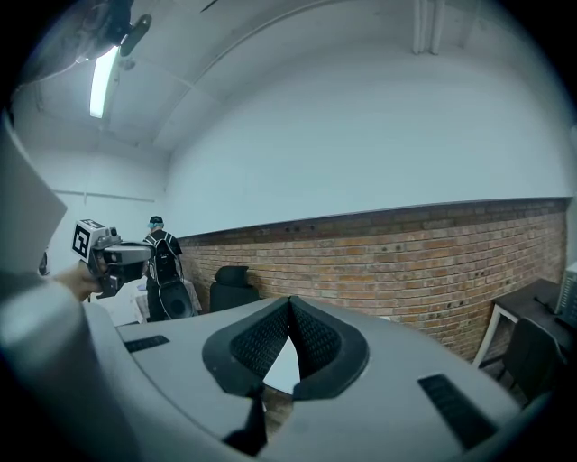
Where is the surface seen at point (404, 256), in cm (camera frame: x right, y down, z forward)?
(68.0, 15.0, 67.4)

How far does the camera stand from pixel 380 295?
2.396ft

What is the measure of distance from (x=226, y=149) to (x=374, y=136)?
127.9 cm

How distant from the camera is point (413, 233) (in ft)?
2.138

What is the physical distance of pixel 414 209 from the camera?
0.646m

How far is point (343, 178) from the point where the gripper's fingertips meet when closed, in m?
0.758

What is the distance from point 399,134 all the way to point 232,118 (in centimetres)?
155.0

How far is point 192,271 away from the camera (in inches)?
69.01

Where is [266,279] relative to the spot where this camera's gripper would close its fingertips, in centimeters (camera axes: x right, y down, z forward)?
(-20.5, 35.3, 101.1)

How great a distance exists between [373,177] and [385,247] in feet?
1.380

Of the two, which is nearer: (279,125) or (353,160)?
(353,160)

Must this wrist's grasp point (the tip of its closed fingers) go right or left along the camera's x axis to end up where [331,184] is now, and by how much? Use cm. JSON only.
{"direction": "right", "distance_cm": 23.7}

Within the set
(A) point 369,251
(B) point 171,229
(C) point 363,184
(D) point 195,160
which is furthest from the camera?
(B) point 171,229

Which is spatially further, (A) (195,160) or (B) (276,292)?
(A) (195,160)

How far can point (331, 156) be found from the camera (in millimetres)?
733

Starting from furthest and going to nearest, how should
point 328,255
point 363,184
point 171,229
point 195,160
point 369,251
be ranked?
point 171,229, point 195,160, point 328,255, point 369,251, point 363,184

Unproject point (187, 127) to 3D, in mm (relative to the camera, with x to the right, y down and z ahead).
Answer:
(-1751, -1752, 1618)

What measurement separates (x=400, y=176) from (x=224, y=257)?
5.302ft

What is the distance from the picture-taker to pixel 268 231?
111.0 cm

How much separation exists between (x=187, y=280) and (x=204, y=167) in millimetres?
1762

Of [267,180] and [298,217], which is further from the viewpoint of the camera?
[267,180]

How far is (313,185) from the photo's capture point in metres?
0.787

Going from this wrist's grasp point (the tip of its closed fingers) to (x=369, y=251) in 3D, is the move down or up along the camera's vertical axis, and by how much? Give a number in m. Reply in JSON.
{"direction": "down", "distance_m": 0.068}

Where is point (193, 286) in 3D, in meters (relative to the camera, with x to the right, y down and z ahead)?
(-1.459, 0.817, 1.697)

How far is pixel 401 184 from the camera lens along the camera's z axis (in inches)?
22.40

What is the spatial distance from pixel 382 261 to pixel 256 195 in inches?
38.16

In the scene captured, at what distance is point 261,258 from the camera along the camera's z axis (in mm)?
1138
